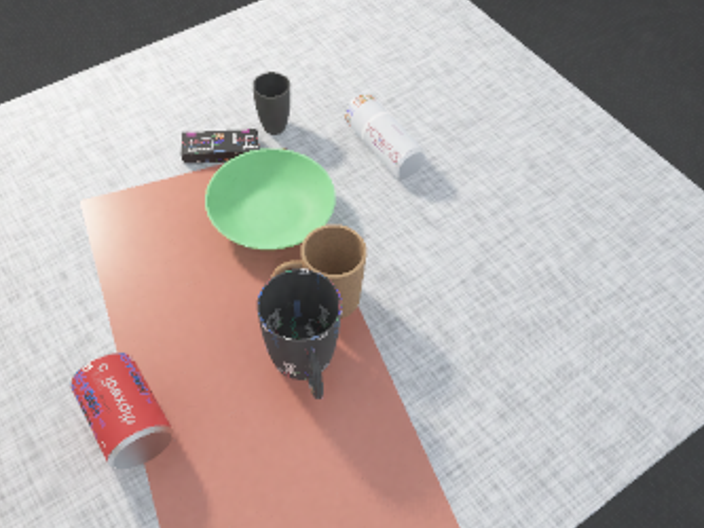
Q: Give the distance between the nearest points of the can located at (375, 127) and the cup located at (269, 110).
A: 0.079 m.
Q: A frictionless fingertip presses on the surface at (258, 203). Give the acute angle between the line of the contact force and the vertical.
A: 1°.
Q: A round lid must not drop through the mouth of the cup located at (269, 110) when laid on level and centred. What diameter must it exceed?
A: 0.048 m.
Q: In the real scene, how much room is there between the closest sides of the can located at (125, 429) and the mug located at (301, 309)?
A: 0.133 m.
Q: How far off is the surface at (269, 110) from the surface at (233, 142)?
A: 0.068 m.
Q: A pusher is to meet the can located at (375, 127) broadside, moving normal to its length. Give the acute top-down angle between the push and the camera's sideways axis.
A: 37°.
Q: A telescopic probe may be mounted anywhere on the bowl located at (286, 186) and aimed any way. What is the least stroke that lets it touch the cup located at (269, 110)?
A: 0.056 m.
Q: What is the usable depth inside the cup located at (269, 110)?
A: 0.076 m.
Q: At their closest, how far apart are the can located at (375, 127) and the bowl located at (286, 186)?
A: 0.087 m.
